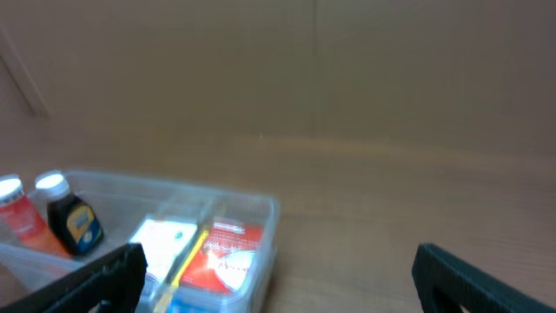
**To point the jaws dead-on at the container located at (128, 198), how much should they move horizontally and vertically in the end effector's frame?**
left: 20.6 centimetres, then down: 14.4 centimetres

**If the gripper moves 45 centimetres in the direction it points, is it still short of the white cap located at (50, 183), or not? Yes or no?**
no

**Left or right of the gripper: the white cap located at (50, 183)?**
left

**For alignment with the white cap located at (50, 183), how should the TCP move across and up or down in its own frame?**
left: 27.9 centimetres, then down: 10.3 centimetres

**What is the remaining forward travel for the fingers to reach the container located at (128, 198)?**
roughly 25.5 centimetres

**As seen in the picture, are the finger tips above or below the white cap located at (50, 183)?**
below

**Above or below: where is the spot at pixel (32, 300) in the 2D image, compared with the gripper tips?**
below

